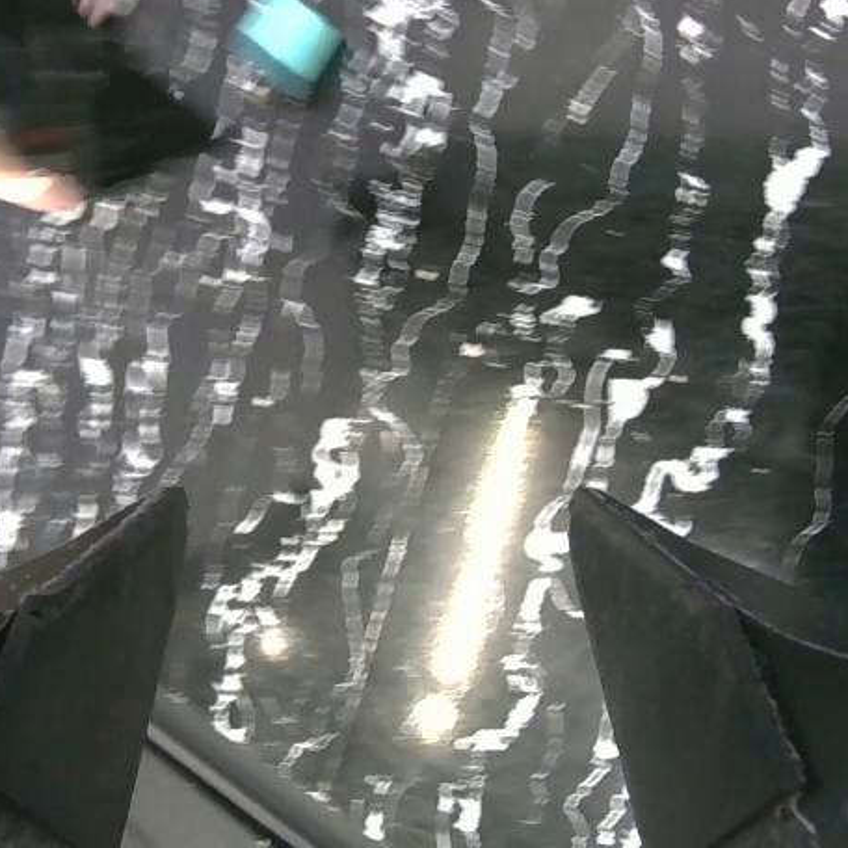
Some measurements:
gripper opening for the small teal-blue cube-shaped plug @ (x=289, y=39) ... 5.6 centimeters
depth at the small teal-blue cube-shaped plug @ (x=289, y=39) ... 41.0 centimeters
